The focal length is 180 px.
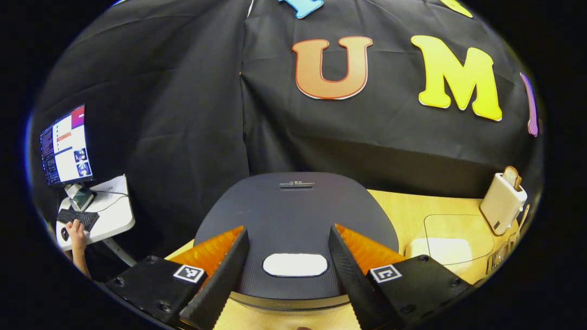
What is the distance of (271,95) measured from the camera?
0.618 m

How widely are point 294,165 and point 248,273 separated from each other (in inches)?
23.29

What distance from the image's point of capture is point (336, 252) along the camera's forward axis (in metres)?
0.116

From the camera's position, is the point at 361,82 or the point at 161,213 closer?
the point at 361,82

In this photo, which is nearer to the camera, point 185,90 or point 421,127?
point 421,127

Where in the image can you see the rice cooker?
[295, 216]

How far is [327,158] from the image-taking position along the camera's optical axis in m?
0.598

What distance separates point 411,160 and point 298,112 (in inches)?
16.76

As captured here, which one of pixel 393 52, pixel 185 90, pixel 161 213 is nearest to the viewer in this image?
pixel 393 52

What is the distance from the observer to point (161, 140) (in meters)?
0.592

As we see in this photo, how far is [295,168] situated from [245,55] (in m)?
0.628

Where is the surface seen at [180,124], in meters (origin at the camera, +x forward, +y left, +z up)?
(0.606, 0.490, 0.195)

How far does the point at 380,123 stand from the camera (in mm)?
465

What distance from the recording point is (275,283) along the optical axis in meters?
0.099

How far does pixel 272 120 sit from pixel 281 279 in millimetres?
642

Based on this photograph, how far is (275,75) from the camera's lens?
1.943 ft

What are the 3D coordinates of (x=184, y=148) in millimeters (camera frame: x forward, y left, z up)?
(648, 482, 77)

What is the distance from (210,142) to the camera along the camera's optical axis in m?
0.689
